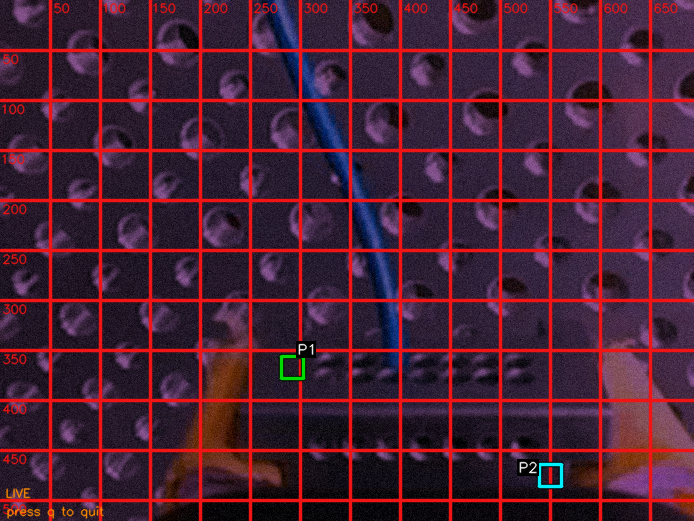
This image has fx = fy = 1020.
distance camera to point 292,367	5.0 inches.
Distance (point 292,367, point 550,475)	1.3 inches.
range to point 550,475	4.6 inches.
